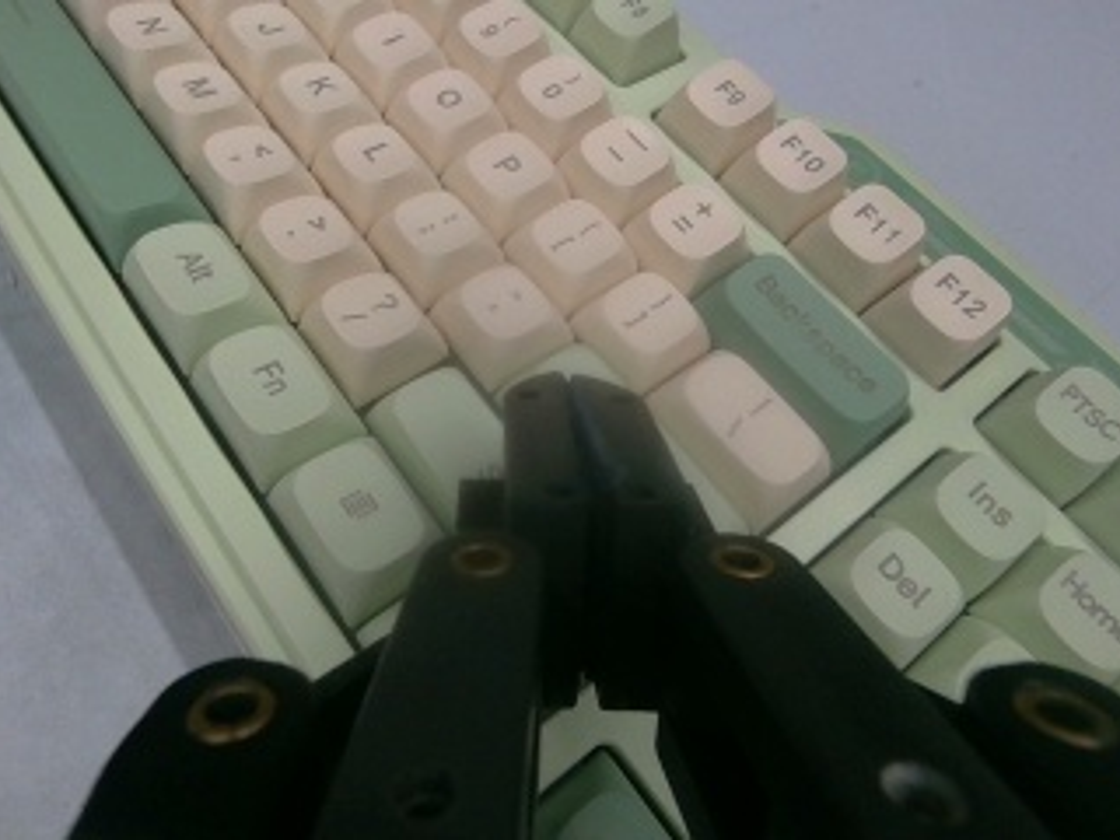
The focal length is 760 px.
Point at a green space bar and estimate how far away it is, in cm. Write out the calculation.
Location: (117, 180)
Edges: (28, 139), (114, 85)
Size in the image = √((114 - 28)² + (139 - 85)²) = 102 px
Physical size ≈ 1.7 cm
Distance = focal length × physical size / size in the image = 760 × 1.7 / 102 = 12.7 cm
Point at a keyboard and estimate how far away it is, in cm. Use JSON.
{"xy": [362, 208], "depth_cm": 12.9}
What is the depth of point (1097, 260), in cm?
20.2
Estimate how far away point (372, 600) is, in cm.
10.0
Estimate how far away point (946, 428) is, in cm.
12.7
